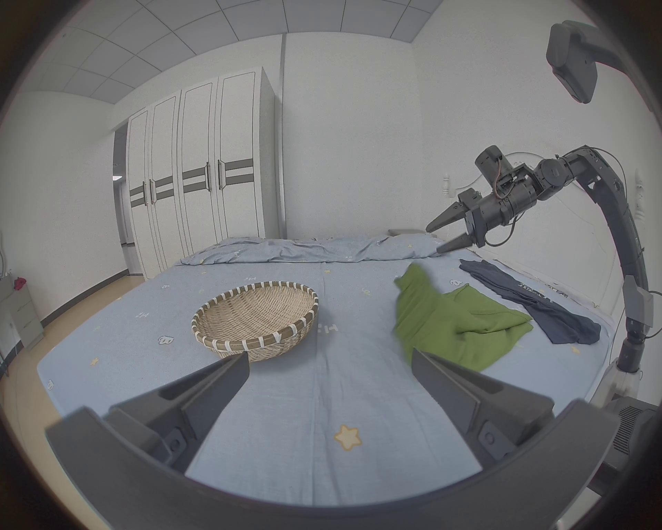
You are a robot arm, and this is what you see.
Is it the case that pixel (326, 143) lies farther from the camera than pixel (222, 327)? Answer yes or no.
Yes.

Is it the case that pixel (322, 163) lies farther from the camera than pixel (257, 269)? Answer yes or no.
Yes.

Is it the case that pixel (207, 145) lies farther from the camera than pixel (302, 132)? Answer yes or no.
No.

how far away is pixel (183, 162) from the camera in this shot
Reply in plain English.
43.9 inches.

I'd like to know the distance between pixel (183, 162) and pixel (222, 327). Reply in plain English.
Best guess: 63.4 inches.

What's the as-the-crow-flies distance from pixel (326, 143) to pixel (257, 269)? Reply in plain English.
Roughly 60.9 inches.

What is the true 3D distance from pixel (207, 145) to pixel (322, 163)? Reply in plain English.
43.2 inches

